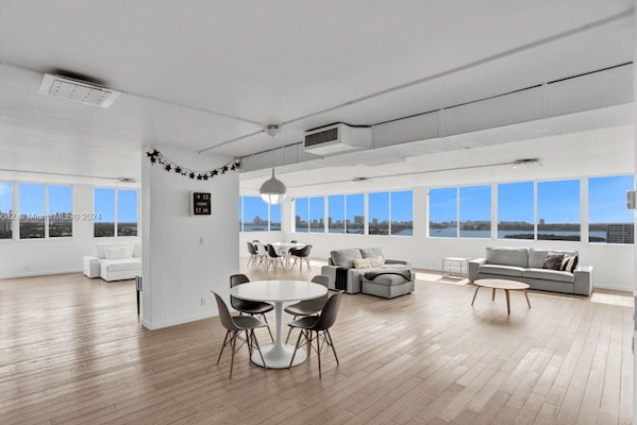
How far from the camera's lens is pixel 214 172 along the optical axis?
5.15 metres

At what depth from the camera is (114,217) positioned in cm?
998

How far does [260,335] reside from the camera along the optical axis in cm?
440

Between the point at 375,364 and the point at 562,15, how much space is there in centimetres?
311

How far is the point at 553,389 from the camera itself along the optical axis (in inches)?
120

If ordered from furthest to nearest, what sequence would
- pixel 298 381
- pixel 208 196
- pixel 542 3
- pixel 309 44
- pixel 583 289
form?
pixel 583 289
pixel 208 196
pixel 298 381
pixel 309 44
pixel 542 3

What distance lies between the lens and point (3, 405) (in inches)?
105

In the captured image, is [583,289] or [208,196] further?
[583,289]

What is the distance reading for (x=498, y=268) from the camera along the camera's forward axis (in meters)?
7.55

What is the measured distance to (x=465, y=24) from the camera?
183 cm

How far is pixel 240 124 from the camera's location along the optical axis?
12.0 ft

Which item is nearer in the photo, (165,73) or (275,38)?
(275,38)

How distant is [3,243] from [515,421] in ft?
35.0

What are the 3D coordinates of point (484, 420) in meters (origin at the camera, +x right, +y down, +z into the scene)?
(1.21, 1.52, 2.56)

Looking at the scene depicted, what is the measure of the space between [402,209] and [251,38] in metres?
9.62

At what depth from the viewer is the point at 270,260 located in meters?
11.4

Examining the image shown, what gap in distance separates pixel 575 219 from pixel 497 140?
250 inches

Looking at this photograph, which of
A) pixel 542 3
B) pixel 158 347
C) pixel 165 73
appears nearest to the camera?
pixel 542 3

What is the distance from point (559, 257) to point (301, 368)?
6388 millimetres

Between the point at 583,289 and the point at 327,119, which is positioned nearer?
the point at 327,119

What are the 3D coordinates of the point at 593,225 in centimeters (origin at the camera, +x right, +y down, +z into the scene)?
(601, 30, 777)

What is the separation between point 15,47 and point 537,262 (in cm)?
868

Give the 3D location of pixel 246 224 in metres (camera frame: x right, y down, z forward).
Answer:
(-2.81, 0.48, 13.42)
